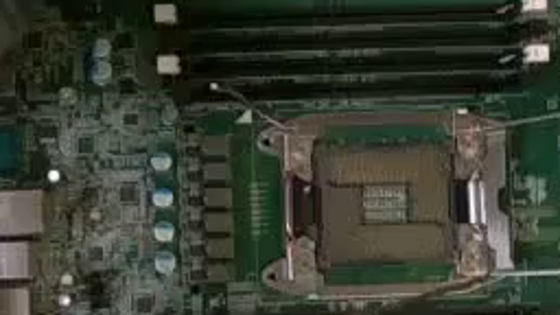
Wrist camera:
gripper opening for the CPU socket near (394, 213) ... 8.7 cm
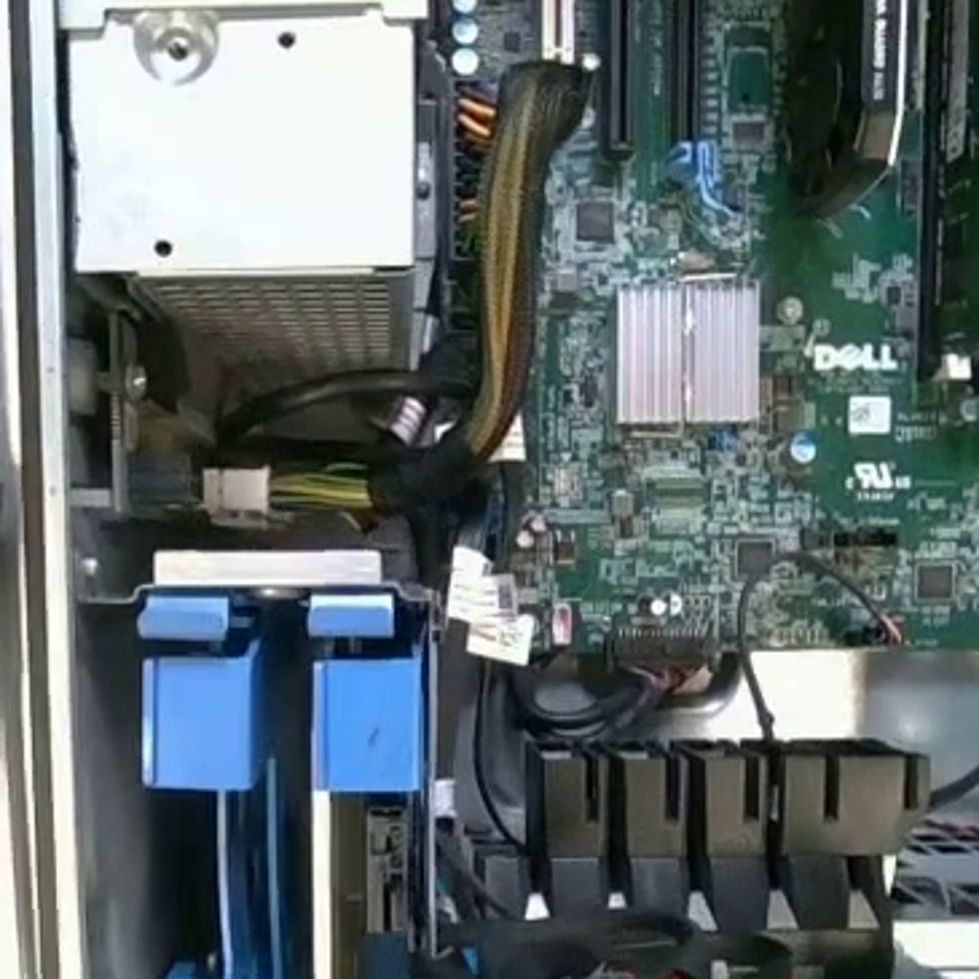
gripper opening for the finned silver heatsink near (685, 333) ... 4.4 cm
